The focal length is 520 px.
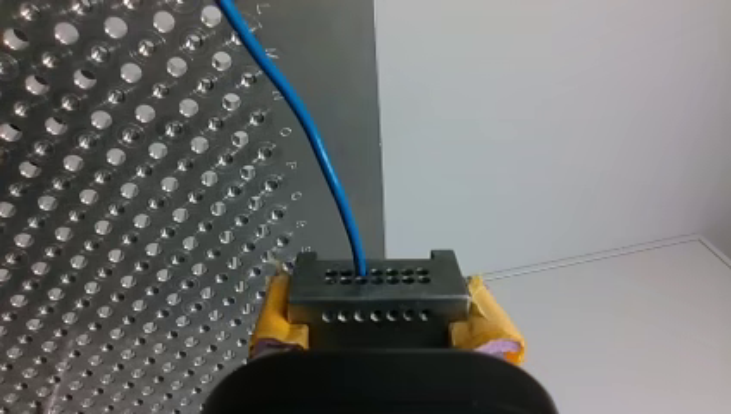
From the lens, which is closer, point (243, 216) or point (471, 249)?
point (243, 216)

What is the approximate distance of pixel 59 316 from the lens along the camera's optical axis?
1.006 feet

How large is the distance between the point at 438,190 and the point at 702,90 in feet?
2.021

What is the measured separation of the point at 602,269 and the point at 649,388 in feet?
1.158

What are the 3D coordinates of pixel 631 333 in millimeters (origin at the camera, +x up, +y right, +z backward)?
(-251, 592, -1169)

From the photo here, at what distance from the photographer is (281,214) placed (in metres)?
0.295

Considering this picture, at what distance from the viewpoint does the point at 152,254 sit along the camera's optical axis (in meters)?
0.294

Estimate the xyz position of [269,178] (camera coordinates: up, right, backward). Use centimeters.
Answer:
(2.3, -5.3, -27.8)

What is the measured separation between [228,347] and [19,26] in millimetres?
220

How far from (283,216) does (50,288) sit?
5.39 inches

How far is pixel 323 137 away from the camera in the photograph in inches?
10.68

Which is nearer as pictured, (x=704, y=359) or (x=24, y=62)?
(x=24, y=62)

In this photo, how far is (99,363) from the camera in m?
0.336

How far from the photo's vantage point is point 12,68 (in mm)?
221

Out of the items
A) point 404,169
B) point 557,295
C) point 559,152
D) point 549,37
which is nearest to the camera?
point 549,37

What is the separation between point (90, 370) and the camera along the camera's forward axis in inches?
13.25

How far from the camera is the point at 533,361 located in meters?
1.129
